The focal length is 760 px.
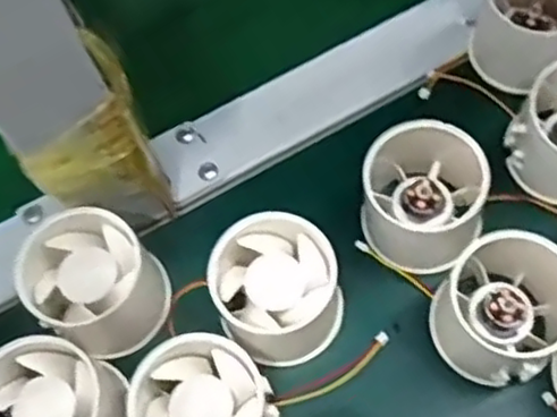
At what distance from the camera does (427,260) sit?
35.2cm

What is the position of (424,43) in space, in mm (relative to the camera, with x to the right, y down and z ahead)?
(78, -88, 404)

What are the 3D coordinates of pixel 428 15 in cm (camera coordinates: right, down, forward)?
(8.1, -10.4, 40.9)

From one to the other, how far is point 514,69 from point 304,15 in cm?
12.9

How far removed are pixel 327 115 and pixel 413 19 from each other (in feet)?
0.24

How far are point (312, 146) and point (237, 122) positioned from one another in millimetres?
40

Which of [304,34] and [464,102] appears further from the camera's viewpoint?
[304,34]

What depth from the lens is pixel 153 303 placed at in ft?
1.15

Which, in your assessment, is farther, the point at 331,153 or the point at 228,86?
the point at 228,86

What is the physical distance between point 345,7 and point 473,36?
0.08 m

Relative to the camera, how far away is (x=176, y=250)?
36.9 cm

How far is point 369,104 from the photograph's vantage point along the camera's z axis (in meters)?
0.39

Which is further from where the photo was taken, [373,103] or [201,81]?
[201,81]

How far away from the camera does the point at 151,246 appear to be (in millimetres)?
368

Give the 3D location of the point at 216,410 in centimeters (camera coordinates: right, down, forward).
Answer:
(-2.5, 8.0, 30.2)

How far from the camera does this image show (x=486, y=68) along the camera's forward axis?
39.1 cm

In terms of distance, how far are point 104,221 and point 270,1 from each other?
186mm

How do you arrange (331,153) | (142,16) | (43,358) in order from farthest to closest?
(142,16)
(331,153)
(43,358)

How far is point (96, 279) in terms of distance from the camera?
32.5 centimetres

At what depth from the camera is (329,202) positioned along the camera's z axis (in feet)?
1.23

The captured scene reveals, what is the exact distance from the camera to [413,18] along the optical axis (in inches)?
16.14

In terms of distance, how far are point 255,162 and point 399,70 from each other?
9.1cm

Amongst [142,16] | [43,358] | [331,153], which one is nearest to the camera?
[43,358]
